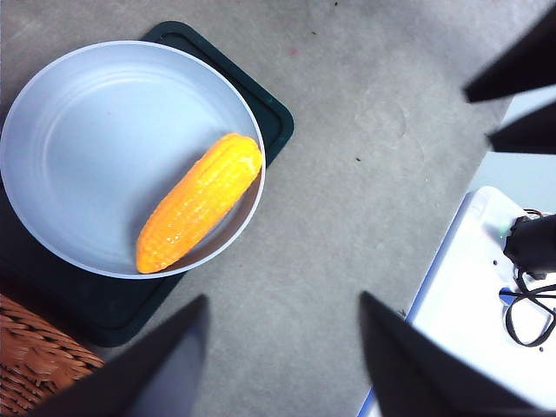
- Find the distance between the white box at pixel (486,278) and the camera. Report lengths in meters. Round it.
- 0.43 m
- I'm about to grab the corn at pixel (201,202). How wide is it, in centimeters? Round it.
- 4 cm
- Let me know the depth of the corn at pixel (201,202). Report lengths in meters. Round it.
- 0.30 m
